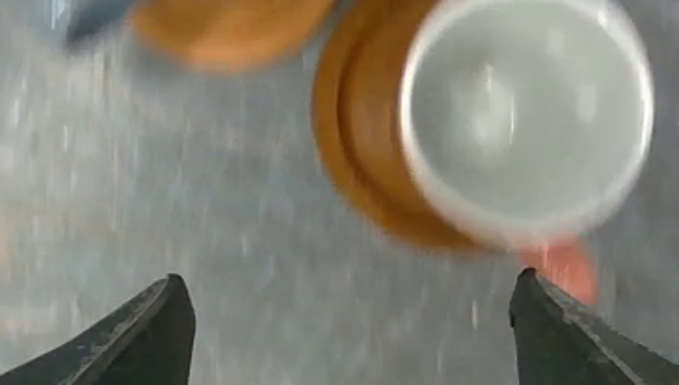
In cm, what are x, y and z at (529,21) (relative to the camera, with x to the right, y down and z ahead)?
(5.1, -4.6, 21.5)

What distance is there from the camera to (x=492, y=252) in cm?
30.9

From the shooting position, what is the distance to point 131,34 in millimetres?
298

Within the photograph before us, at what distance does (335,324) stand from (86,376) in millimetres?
215

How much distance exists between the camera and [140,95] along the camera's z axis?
29.9 cm

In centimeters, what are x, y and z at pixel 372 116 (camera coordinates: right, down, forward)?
(1.2, -2.8, 29.3)

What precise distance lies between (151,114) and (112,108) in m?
0.01

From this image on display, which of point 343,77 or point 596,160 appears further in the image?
point 343,77

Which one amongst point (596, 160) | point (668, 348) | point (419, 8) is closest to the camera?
point (596, 160)

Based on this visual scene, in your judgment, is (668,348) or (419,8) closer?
(419,8)

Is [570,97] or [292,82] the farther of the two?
[292,82]

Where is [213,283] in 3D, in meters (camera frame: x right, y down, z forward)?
(-0.047, 0.034, 0.303)

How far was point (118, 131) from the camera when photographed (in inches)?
11.77

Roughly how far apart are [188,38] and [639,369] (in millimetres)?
232

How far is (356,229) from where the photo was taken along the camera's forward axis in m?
0.31

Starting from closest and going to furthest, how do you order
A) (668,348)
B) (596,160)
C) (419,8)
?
1. (596,160)
2. (419,8)
3. (668,348)

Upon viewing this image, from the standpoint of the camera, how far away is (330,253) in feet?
1.00

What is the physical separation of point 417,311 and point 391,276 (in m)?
0.02

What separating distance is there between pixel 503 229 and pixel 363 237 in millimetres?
100

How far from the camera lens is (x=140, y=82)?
0.30m

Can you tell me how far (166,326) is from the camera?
12.7cm

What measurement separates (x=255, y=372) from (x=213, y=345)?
0.76 inches

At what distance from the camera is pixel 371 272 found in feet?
1.01
